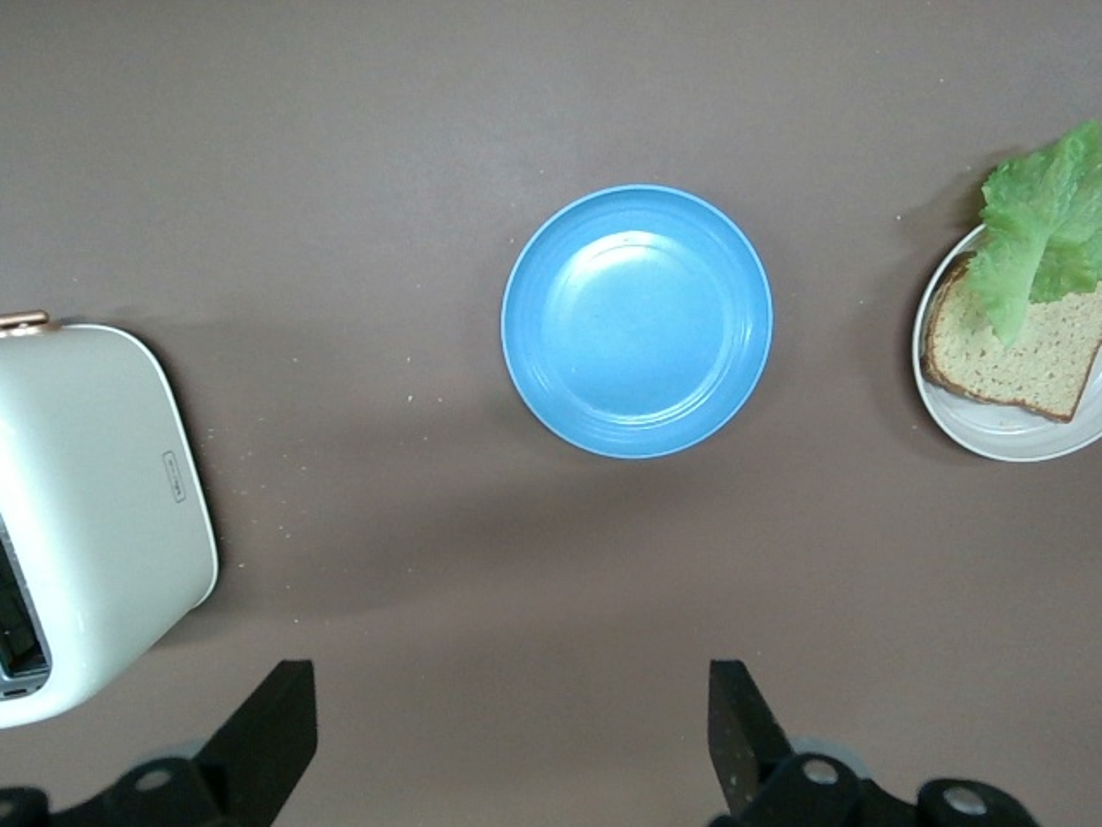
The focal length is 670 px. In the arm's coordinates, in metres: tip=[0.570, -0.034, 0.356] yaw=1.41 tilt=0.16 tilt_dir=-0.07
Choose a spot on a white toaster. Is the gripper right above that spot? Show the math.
White toaster: at (109, 559)
Where the gripper would land: (534, 392)
Error right in the picture ≈ -0.258 m
Error up in the picture ≈ -0.071 m
Picture right, in the arm's axes = (cos(yaw), sin(yaw)) = (cos(1.41), sin(1.41)) = (0.160, 0.987)
Picture up, in the arm's axes = (-sin(yaw), cos(yaw)) = (-0.987, 0.160)
Move = error right × picture right + error up × picture up = -0.258 × (0.160, 0.987) + (-0.071) × (-0.987, 0.160) = (0.029, -0.266) m
New position = tip + move = (0.570, -0.034) + (0.029, -0.266) = (0.599, -0.300) m
Length of the move = √(0.029² + (-0.266)²) = 0.268 m
Lined up (within 0.02 m)? 0.268 ≥ 0.02, so no
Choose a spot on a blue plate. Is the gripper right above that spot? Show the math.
Blue plate: at (637, 310)
Where the gripper would land: (534, 392)
Error right in the picture ≈ 0.079 m
Error up in the picture ≈ 0.057 m
Picture right, in the arm's axes = (cos(yaw), sin(yaw)) = (cos(1.41), sin(1.41)) = (0.160, 0.987)
Picture up, in the arm's axes = (-sin(yaw), cos(yaw)) = (-0.987, 0.160)
Move = error right × picture right + error up × picture up = 0.079 × (0.160, 0.987) + 0.057 × (-0.987, 0.160) = (-0.044, 0.087) m
New position = tip + move = (0.570, -0.034) + (-0.044, 0.087) = (0.526, 0.053) m
Length of the move = √((-0.044)² + 0.087²) = 0.097 m
Lined up (within 0.02 m)? 0.097 ≥ 0.02, so no
